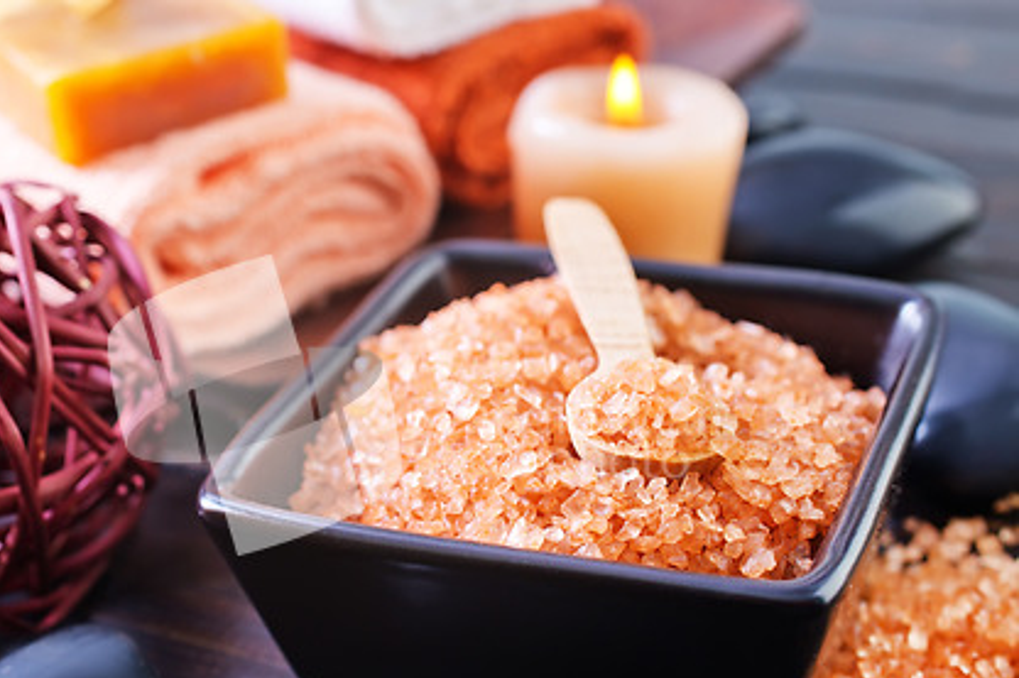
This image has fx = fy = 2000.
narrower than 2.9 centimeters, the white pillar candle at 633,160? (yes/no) No
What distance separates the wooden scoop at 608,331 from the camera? 37.6 centimeters
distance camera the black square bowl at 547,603 32.7 centimeters
